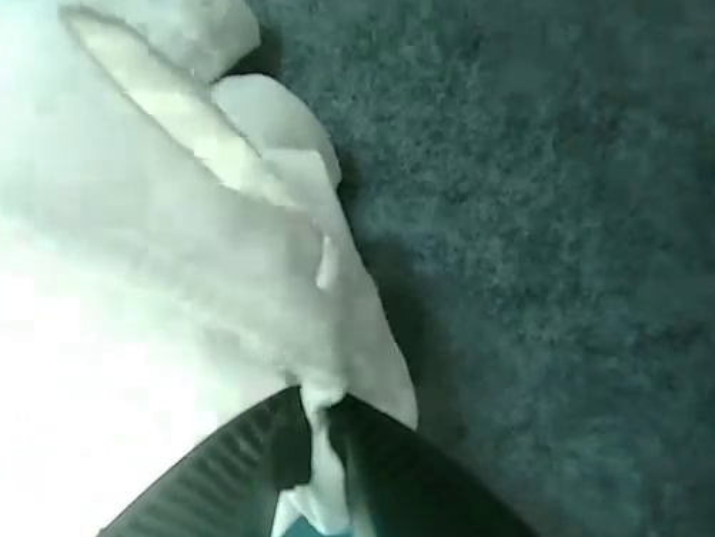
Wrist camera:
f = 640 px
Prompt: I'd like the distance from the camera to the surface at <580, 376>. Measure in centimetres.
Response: 16.6cm

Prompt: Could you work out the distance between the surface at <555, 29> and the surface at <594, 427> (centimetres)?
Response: 10.0cm

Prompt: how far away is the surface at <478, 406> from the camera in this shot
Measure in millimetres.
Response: 170mm

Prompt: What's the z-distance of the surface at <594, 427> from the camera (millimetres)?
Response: 166mm

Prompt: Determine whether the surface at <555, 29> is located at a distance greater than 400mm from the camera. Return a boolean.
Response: false

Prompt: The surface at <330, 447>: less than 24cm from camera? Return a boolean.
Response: true

